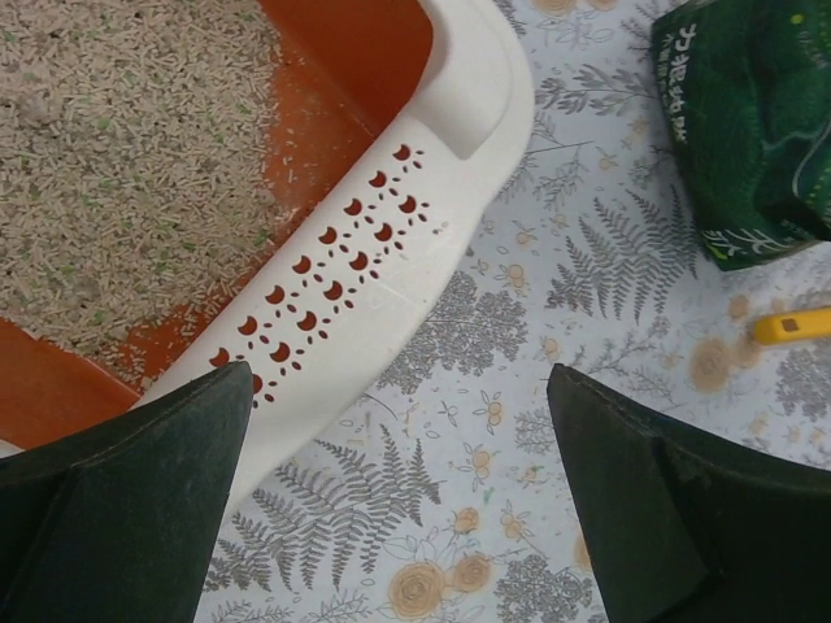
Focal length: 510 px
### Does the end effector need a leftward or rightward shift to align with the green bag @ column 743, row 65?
right

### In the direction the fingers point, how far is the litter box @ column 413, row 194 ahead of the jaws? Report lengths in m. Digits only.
0.094

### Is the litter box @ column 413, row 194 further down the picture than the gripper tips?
no

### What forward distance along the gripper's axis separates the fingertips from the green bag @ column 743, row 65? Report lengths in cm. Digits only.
23.7

